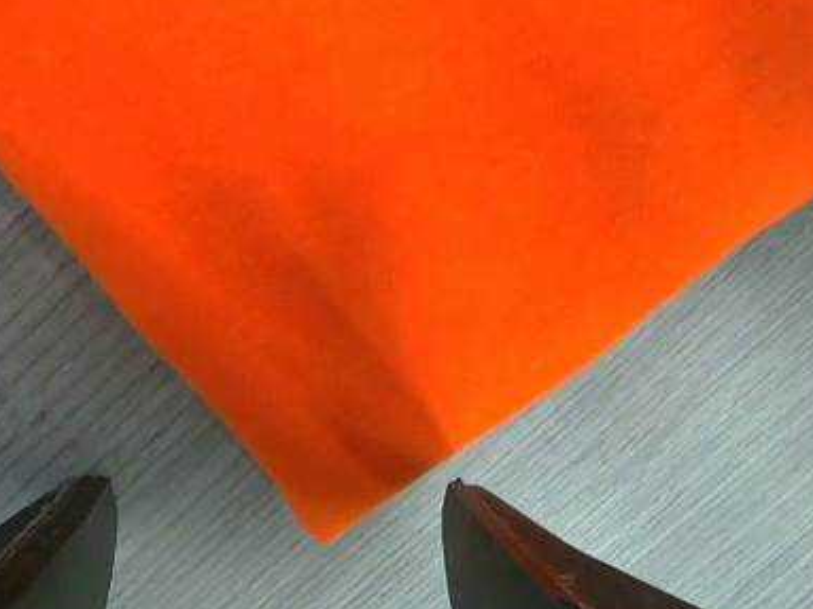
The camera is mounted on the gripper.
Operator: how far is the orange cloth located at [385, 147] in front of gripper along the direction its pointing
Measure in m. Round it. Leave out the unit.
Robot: 0.03
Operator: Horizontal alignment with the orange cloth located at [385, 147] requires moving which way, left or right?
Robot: right
